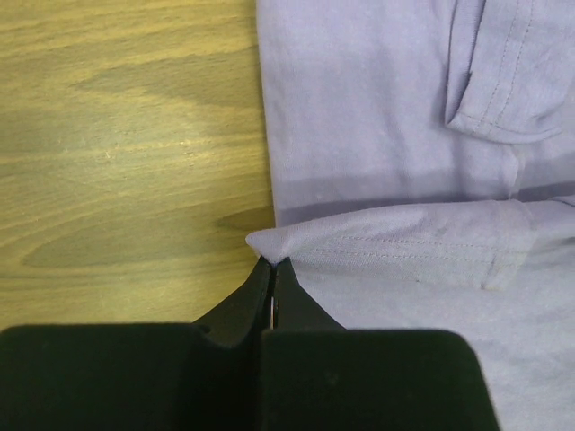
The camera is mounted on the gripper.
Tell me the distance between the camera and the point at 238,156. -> About 17.1 centimetres.
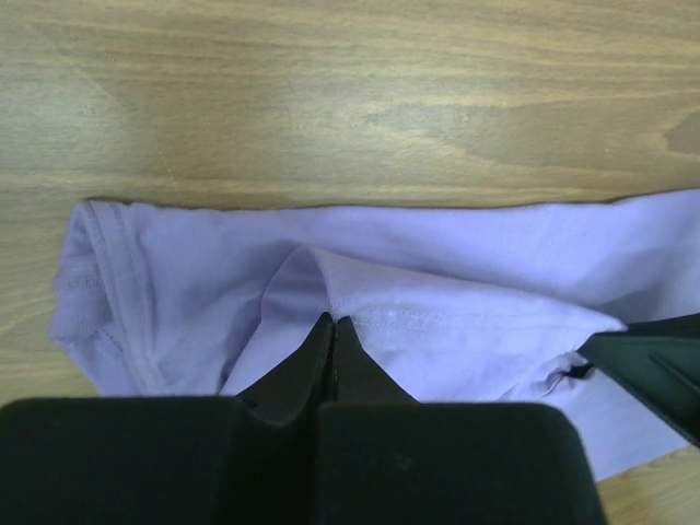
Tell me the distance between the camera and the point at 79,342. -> About 15.5 centimetres.
